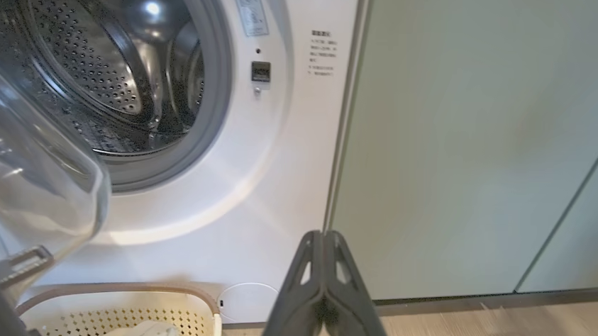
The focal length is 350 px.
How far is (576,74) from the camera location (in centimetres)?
43.0

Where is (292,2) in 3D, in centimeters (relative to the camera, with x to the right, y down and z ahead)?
(-0.6, -16.6, 36.0)

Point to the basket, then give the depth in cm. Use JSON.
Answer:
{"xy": [120, 290], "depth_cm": 54.4}

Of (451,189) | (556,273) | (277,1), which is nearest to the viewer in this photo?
(277,1)

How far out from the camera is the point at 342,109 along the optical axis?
0.431m

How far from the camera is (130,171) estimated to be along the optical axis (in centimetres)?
47.1

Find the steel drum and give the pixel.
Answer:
(86, 62)

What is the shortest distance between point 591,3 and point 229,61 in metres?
0.428

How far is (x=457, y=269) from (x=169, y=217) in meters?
0.504

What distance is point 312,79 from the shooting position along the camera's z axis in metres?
0.403

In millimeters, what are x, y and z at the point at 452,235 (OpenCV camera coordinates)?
(258, 115, 563)

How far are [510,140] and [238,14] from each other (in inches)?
15.48

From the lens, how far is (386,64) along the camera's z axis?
0.401 m

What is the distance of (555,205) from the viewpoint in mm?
554

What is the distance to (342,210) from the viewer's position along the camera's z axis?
510mm

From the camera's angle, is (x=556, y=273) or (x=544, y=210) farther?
(x=556, y=273)

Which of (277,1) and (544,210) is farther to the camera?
(544,210)

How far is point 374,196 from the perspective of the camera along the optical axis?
19.70 inches

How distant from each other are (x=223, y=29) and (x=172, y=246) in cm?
31.3
